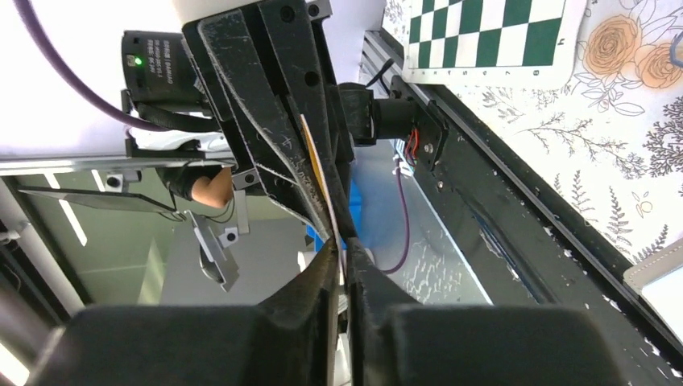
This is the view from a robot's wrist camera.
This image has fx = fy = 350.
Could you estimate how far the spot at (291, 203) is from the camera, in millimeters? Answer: 196mm.
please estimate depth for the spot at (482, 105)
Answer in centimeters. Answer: 38.9cm.
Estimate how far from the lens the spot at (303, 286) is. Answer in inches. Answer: 3.5in.
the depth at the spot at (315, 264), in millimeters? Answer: 108mm.
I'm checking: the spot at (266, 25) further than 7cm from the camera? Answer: Yes.
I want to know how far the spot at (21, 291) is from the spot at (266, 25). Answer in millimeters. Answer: 3539mm.
